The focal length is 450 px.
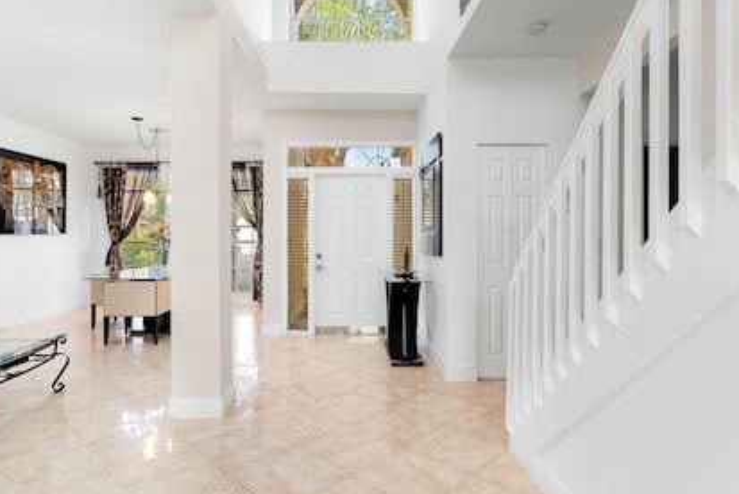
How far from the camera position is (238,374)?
3830mm

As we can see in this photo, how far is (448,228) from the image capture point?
147 inches

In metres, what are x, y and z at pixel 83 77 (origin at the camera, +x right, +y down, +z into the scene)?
(-2.73, -1.61, 4.11)

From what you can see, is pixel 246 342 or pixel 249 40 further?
pixel 246 342

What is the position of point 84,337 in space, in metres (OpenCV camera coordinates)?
(-3.39, 1.06, 5.23)

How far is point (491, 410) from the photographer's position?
312 cm

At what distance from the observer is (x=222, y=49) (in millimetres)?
2949

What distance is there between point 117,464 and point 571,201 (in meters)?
2.62

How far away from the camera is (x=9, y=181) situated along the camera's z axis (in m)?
5.65

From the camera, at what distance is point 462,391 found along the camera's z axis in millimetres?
3510

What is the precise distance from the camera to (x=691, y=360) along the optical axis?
4.37ft

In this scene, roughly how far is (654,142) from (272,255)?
4.36 meters

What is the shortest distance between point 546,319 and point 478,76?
231 cm

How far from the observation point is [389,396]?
3.36 metres

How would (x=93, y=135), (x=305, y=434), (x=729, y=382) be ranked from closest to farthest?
(x=729, y=382)
(x=305, y=434)
(x=93, y=135)

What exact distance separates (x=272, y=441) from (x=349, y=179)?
10.9 ft

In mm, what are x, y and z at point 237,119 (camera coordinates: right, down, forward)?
(-1682, -1621, 5523)

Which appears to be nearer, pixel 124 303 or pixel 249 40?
pixel 249 40

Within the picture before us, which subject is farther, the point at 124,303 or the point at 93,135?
the point at 93,135

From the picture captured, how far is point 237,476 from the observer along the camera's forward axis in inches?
89.0

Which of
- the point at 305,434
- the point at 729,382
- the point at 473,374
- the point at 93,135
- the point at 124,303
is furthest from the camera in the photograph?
the point at 93,135

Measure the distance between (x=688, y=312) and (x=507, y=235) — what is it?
2500 millimetres

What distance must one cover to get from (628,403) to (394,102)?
4.00 m
